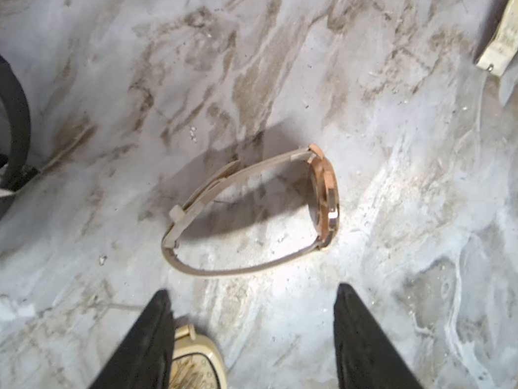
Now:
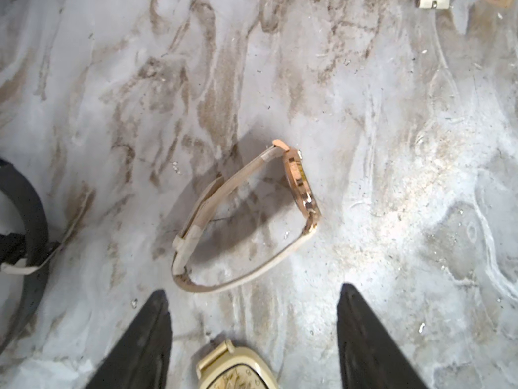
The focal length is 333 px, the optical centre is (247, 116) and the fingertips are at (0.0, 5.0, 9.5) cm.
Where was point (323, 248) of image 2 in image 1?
[311, 262]
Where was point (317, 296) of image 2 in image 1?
[291, 306]
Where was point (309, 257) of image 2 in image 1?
[295, 267]
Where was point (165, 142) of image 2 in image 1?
[190, 103]
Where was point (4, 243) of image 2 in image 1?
out of view
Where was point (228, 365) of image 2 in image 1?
[186, 351]
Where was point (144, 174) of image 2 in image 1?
[156, 128]
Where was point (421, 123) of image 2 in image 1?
[439, 175]
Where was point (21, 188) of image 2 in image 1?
[16, 96]
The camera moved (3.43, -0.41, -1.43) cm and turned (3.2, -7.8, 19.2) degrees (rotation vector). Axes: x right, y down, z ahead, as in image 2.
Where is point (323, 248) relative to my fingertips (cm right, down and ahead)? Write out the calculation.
In image 1: (311, 262)
Lens distortion: small
With the camera's turn undone = (311, 262) rotated by (-3.2, 7.8, -19.2) degrees = (413, 252)
Parallax in x = 413 − 323 = 90 px
Pixels from centre = 413 − 247 = 166 px
Depth = (focal length × move right − pixels from centre × move ahead) / parallax = (333 × 3.43 − 166 × (-1.43)) / 90 = (1142.19 − (-237.38)) / 90 = 1379.57 / 90 = 15.3 cm
Right of the camera ≈ 3.5 cm
Down from the camera ≈ 5.7 cm
Offset = (right, down, depth) − fingertips = (3.5, 5.7, 15.3) − (0.0, 5.0, 9.5) = (3.5, 0.7, 5.8) cm
Would closing now pinch that exact spot? no
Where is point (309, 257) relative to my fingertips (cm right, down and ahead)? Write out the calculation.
In image 1: (295, 267)
Lens distortion: small
With the camera's turn undone = (295, 267) rotated by (-3.2, 7.8, -19.2) degrees = (398, 262)
Parallax in x = 398 − 309 = 89 px
Pixels from centre = 398 − 247 = 151 px
Depth = (focal length × move right − pixels from centre × move ahead) / parallax = (333 × 3.43 − 151 × (-1.43)) / 89 = (1142.19 − (-215.93)) / 89 = 1358.12 / 89 = 15.3 cm
Right of the camera ≈ 2.8 cm
Down from the camera ≈ 6.1 cm
Offset = (right, down, depth) − fingertips = (2.8, 6.1, 15.3) − (0.0, 5.0, 9.5) = (2.8, 1.1, 5.8) cm
Would closing now pinch that exact spot? no
